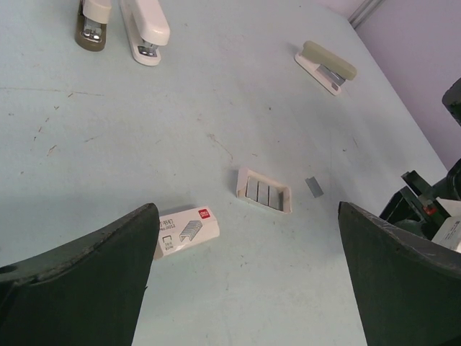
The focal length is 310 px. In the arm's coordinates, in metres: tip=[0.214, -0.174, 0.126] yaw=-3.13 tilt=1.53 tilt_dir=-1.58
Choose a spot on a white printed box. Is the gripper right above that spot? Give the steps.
White printed box: at (189, 226)
Spot straight below the gripper: (161, 281)
Gap right in the picture ≈ 0.009 m
Gap up in the picture ≈ 0.040 m
Picture right, in the arm's axes = (cos(yaw), sin(yaw)) = (cos(-3.13), sin(-3.13)) = (-1.000, -0.012)
Picture up, in the arm's axes = (-sin(yaw), cos(yaw)) = (0.012, -1.000)
Move = gap right · picture right + gap up · picture up = 0.009 · (-1.000, -0.012) + 0.040 · (0.012, -1.000) = (-0.009, -0.040) m
New position = tip + move = (0.214, -0.174) + (-0.009, -0.040) = (0.205, -0.214) m
Length of the move = √((-0.009)² + (-0.040)²) = 0.041 m
Lined up (within 0.02 m)? 0.041 ≥ 0.02, so no
